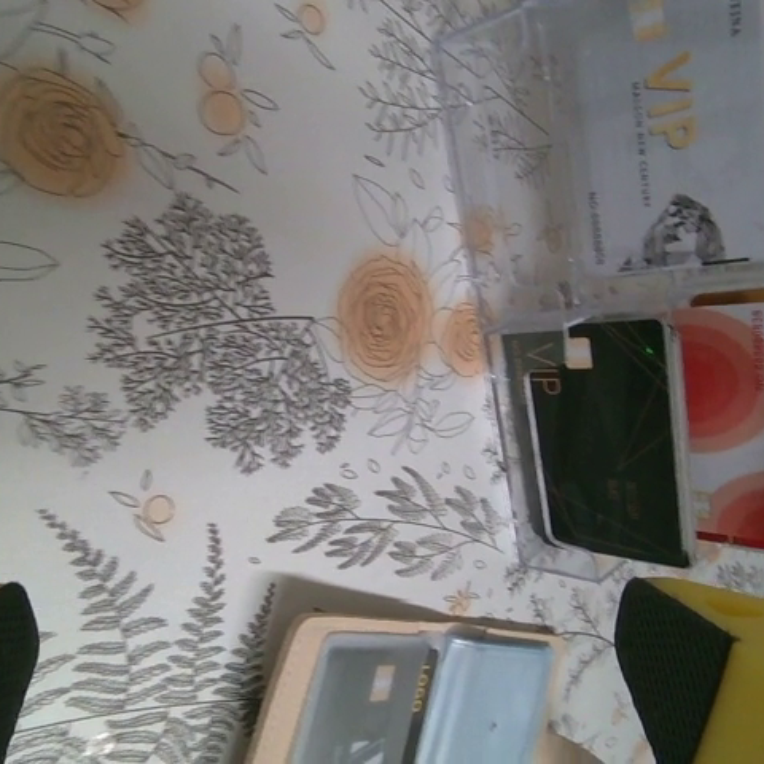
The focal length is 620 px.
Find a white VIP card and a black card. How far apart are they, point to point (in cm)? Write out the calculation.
White VIP card: pixel (674, 75), depth ≈ 19.2 cm
Black card: pixel (602, 417), depth ≈ 21.5 cm
Difference in the image plane ≈ 10.9 cm
Depth difference = 21.5 − 19.2 = 2.3 cm
Total distance = √(difference in the image plane² + depth difference²) = √(10.9² + 2.3²) = 11.1 cm
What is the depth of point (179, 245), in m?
0.154
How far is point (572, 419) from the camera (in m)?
0.222
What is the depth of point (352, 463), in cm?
19.3
